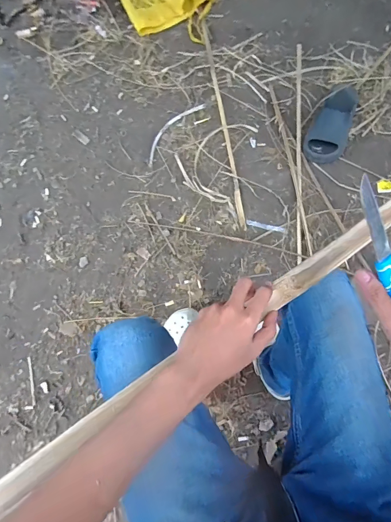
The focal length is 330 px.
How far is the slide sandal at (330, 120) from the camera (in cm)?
100.8
